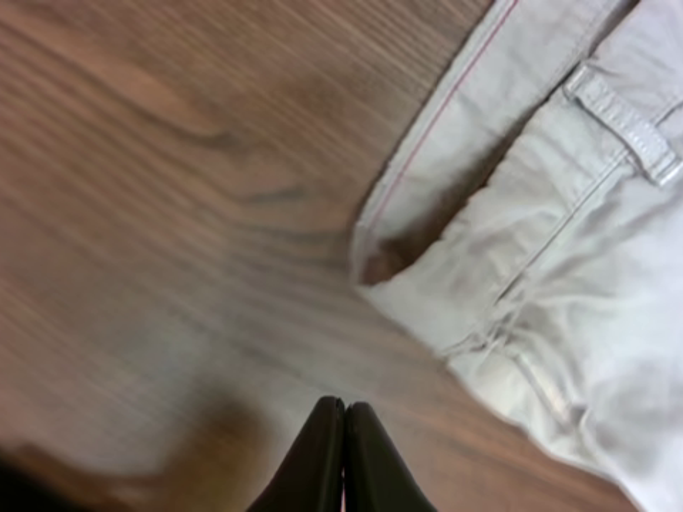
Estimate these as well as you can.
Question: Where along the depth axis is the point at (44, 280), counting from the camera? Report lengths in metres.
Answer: Roughly 0.215 m.

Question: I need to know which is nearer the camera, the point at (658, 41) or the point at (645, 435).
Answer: The point at (658, 41).

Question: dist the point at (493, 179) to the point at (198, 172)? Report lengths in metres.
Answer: Roughly 0.126 m.

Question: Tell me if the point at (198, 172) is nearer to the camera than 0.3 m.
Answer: Yes.

